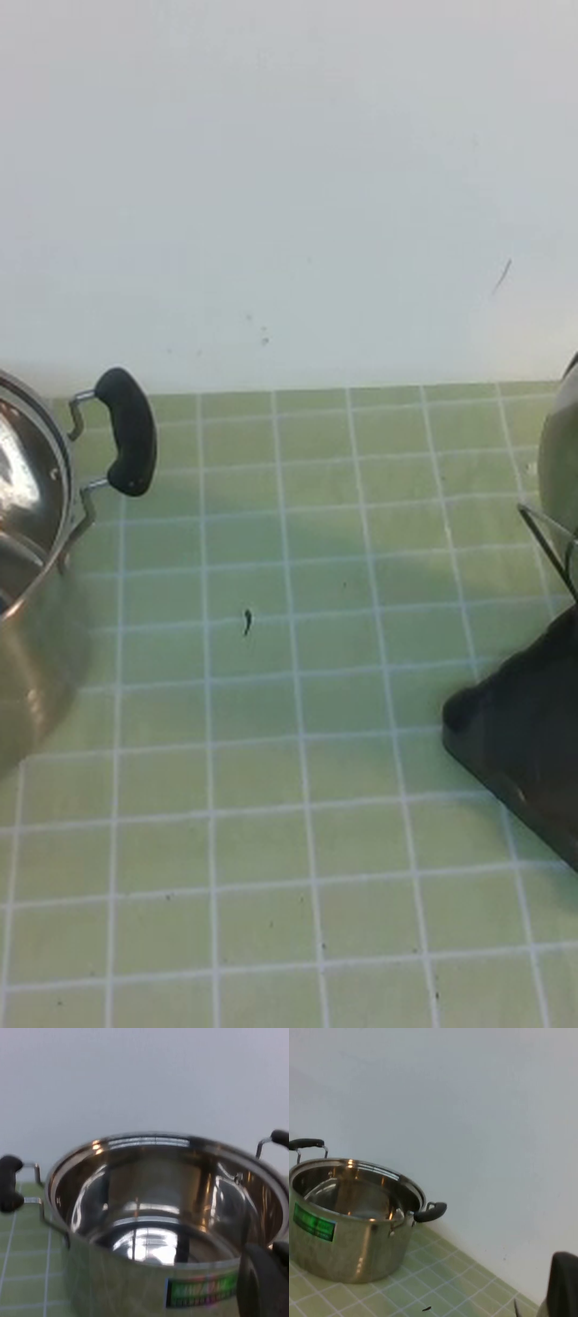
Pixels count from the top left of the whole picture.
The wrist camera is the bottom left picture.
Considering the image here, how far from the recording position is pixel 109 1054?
51.8cm

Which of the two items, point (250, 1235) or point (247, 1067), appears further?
point (247, 1067)

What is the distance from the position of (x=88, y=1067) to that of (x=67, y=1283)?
0.31 metres

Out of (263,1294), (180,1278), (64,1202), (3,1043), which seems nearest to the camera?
(263,1294)

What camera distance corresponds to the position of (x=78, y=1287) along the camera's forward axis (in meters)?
0.32

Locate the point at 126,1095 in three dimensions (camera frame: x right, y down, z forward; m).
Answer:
(-0.027, -0.116, 0.547)

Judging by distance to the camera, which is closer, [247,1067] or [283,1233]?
[283,1233]

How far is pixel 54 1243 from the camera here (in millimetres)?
447

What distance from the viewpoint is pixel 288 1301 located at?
79mm

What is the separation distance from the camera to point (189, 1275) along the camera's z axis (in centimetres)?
26.1

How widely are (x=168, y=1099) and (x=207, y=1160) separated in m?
0.15

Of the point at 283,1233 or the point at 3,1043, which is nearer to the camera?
the point at 283,1233

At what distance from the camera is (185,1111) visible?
56.7cm

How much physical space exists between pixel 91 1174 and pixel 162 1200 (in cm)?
11.1

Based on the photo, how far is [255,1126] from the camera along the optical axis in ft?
1.93

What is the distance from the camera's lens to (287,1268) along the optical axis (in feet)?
0.31

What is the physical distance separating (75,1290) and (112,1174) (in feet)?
0.55

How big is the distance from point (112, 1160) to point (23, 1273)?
0.548ft

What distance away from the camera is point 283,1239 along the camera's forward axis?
0.987 ft

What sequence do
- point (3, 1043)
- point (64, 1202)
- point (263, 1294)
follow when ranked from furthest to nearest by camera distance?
point (3, 1043) > point (64, 1202) > point (263, 1294)

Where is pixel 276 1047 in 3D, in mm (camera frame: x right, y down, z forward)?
(187, -177, 533)

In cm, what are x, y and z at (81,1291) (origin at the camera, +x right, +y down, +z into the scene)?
(-5.6, 10.7, 32.2)

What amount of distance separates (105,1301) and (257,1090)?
1.321ft
